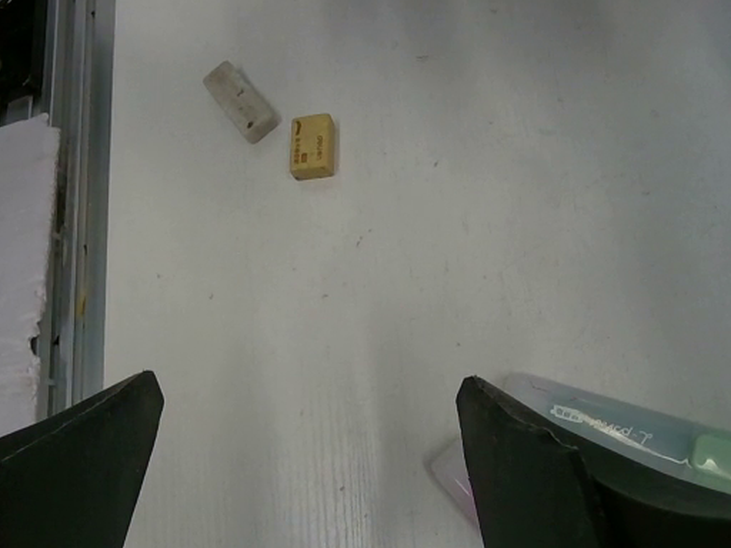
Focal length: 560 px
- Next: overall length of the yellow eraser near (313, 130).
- 3.5 cm
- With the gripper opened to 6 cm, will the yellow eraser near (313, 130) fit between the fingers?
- yes
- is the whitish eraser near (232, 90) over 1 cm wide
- yes
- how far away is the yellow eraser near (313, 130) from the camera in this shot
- 30.2 cm
